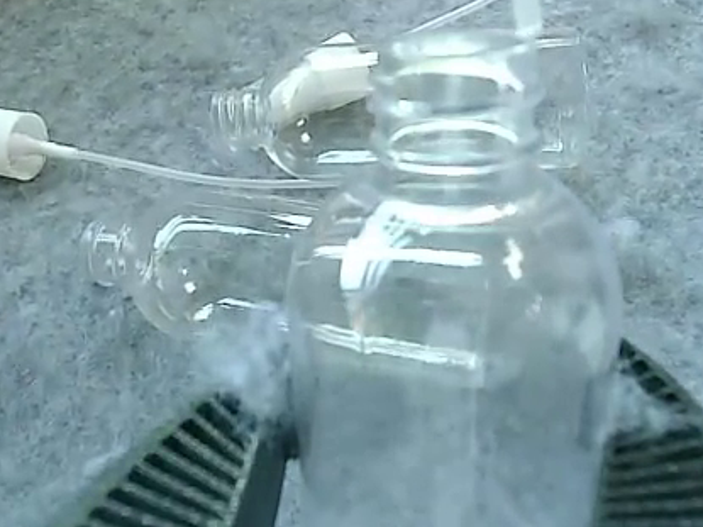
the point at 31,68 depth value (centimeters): 30
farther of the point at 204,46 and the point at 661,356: point at 204,46
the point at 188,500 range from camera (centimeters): 10
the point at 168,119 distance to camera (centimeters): 27
